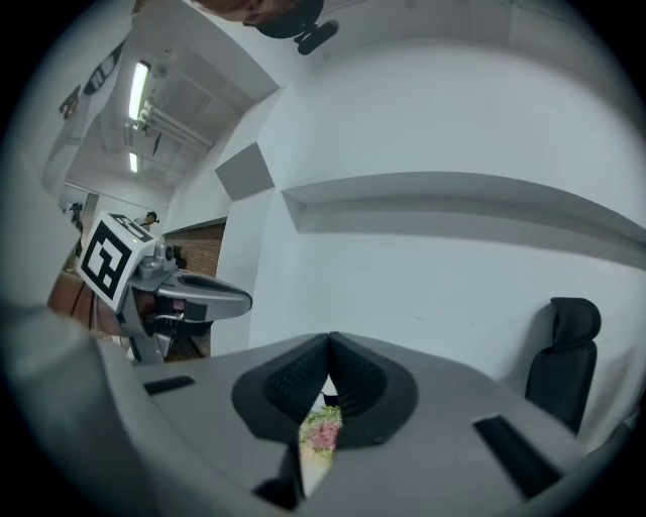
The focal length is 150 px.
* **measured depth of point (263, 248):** 589 mm
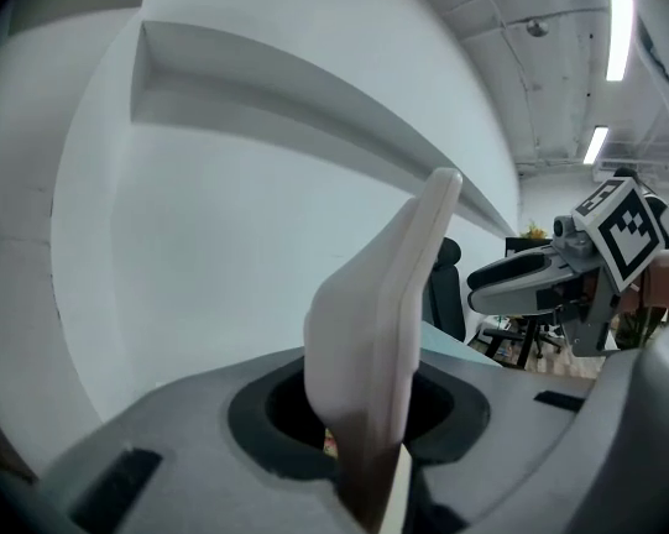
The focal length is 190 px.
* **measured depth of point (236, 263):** 431 mm
